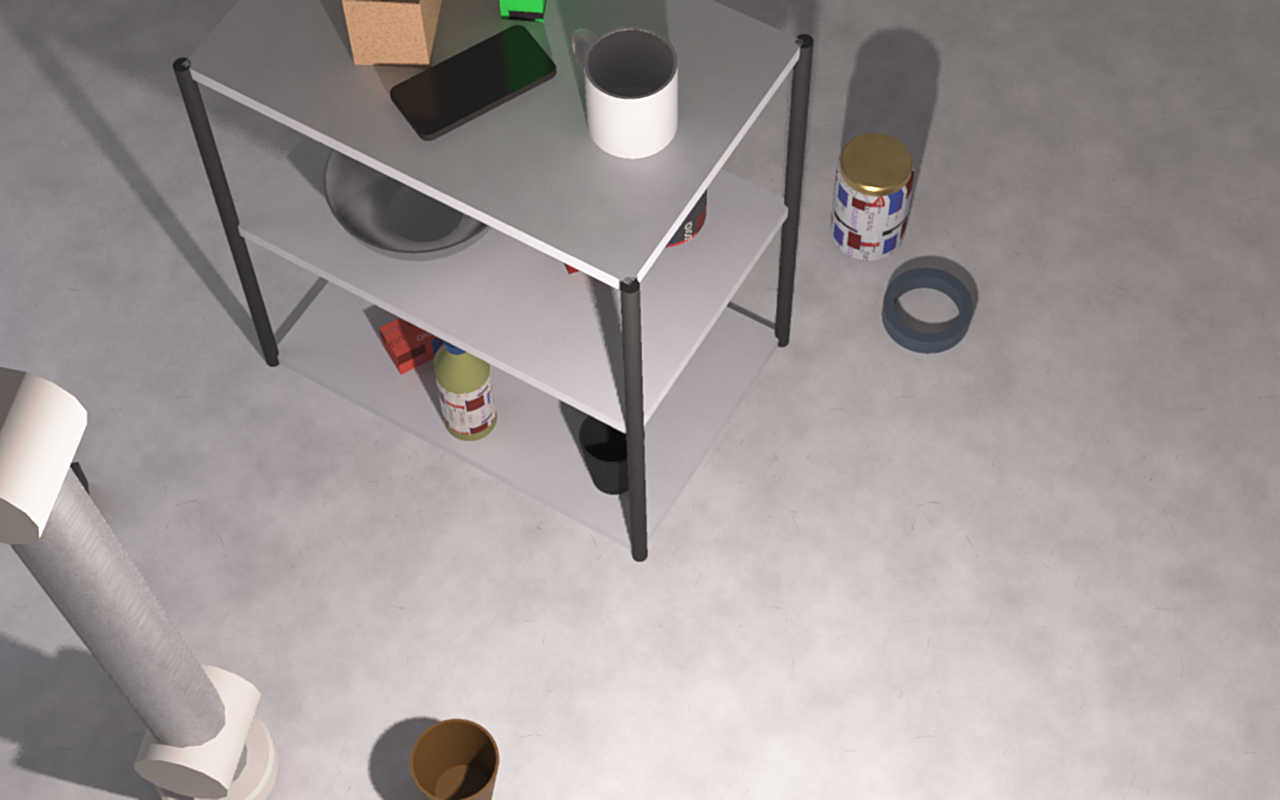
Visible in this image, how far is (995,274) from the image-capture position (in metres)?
2.472

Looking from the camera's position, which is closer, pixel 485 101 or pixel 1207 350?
pixel 485 101

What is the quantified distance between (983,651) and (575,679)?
42.1 cm

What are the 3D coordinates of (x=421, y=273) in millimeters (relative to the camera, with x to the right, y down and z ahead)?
(-218, -126, 2164)

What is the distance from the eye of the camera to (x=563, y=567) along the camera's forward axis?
2293 millimetres

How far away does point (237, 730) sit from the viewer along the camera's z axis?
2074 millimetres

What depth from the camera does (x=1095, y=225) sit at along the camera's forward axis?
250.4cm

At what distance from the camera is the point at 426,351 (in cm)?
238.8

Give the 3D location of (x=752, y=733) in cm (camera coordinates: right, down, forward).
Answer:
(11.4, 33.7, 219.5)

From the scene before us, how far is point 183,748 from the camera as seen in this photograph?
203.8cm

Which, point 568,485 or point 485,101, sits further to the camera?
point 568,485

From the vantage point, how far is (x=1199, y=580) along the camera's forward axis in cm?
227.3

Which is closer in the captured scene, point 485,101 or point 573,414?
point 485,101

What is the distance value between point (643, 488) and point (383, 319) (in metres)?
0.441

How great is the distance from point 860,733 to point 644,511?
0.313 m

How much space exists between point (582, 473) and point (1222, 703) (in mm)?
704

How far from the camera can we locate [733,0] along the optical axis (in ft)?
8.804
